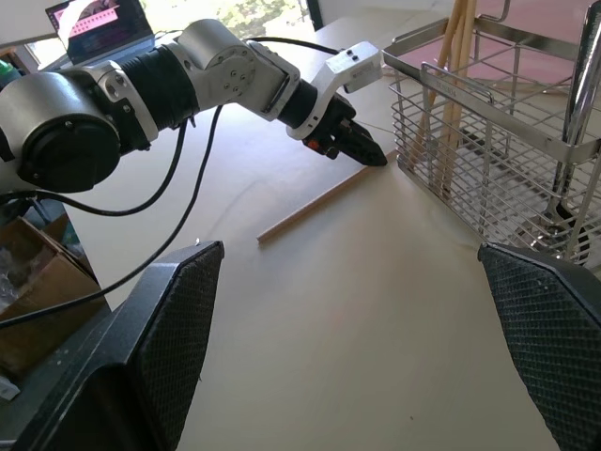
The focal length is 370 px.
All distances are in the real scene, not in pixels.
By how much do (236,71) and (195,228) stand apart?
199mm

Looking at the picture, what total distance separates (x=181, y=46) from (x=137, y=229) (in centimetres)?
25.6

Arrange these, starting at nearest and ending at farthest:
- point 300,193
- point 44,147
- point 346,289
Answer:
point 44,147, point 346,289, point 300,193

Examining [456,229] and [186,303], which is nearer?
[186,303]

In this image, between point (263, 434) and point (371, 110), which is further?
point (371, 110)

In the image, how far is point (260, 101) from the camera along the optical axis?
0.345 m

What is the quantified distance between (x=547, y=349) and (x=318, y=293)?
0.849 feet

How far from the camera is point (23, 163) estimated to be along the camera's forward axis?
0.233 metres

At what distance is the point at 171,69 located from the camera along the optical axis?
0.284 meters

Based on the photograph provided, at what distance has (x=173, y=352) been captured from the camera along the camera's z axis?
0.222 ft

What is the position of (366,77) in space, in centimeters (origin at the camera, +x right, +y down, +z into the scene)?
(7.1, -14.8, 37.1)

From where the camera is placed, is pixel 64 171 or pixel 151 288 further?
pixel 64 171

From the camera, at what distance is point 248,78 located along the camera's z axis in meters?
0.321

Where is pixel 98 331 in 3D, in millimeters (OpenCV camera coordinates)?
(-34, 18, 62)

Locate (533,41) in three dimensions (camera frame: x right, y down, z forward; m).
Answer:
(0.172, -0.132, 0.265)

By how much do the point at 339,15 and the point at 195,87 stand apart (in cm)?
104.1

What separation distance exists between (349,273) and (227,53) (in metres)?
0.212

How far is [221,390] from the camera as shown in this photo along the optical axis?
285 mm

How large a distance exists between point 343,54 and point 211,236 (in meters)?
0.237

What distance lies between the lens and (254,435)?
253 millimetres

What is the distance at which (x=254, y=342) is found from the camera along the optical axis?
30.9cm

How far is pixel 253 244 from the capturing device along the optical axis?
0.395 metres

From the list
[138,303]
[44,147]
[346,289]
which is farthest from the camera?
[346,289]
